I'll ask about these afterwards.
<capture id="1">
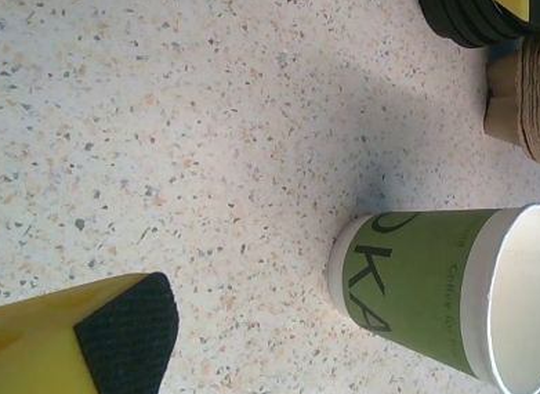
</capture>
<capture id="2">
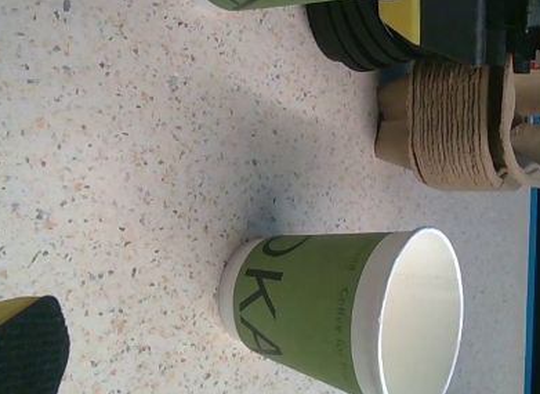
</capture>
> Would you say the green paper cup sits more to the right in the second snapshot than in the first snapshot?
No
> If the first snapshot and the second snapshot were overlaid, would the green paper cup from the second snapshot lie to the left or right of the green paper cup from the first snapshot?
Left
